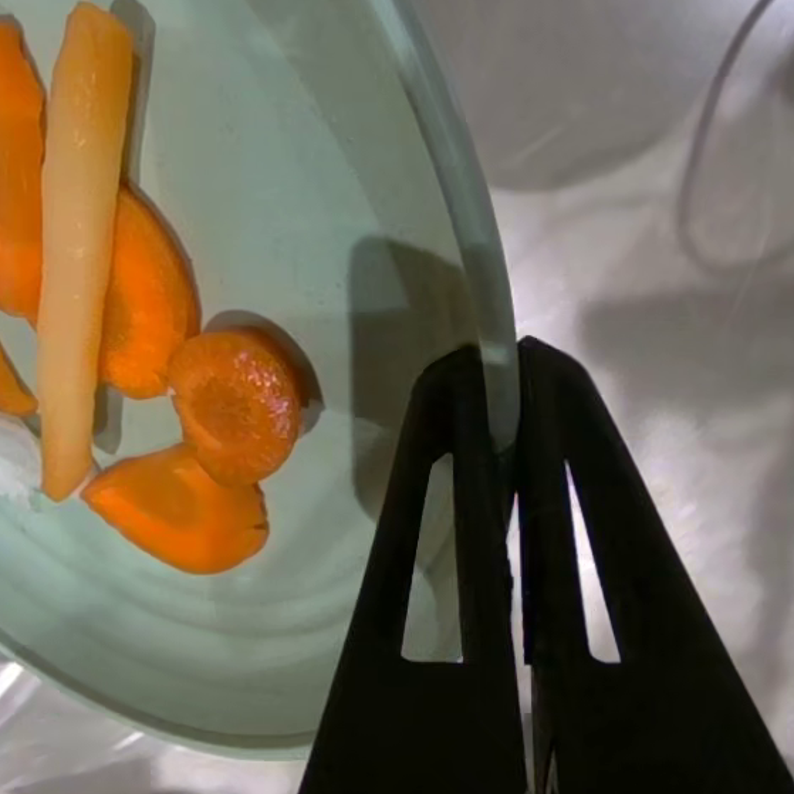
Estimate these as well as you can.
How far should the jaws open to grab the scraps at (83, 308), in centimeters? 1.1 cm
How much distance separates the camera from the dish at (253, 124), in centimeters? 13.6 cm
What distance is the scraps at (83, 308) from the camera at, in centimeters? 15.1 cm
